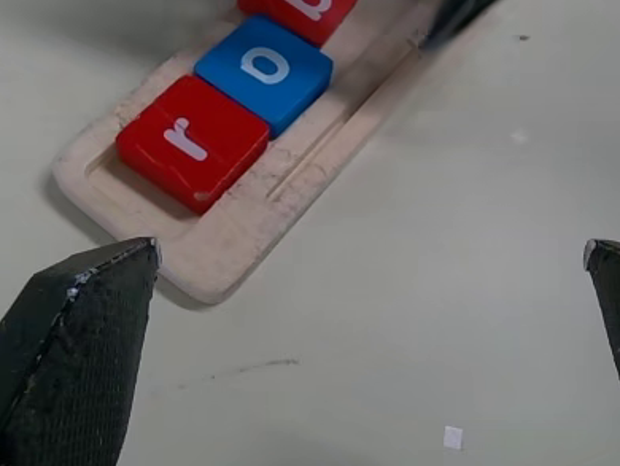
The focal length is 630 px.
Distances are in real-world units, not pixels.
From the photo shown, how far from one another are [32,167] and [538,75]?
0.156 m

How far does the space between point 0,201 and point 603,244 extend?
13.8cm

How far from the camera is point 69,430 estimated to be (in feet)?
0.230

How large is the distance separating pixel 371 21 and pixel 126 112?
84 mm

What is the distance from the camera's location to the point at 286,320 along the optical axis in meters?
0.157

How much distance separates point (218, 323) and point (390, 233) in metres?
0.052

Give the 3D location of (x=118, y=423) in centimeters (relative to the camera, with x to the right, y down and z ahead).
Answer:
(-2.6, 2.6, 8.5)

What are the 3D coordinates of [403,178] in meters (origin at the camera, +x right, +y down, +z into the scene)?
(0.027, -0.016, 0.180)

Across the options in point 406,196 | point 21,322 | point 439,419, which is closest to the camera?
point 21,322

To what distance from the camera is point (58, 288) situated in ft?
0.244

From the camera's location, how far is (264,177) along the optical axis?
17.0 cm

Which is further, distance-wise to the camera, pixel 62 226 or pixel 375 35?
pixel 375 35

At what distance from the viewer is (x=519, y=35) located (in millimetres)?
210

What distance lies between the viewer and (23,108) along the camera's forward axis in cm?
17.0

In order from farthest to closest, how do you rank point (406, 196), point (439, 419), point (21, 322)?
point (406, 196), point (439, 419), point (21, 322)

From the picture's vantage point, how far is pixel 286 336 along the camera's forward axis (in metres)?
0.155

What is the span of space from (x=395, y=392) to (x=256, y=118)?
81 mm

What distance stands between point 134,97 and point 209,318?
0.067m

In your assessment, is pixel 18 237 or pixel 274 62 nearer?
pixel 18 237

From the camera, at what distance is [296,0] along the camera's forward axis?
0.614 feet

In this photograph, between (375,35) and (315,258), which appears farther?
(375,35)

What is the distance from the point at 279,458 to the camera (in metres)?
0.141

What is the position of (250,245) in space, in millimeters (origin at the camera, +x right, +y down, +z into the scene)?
(-15, 3, 161)
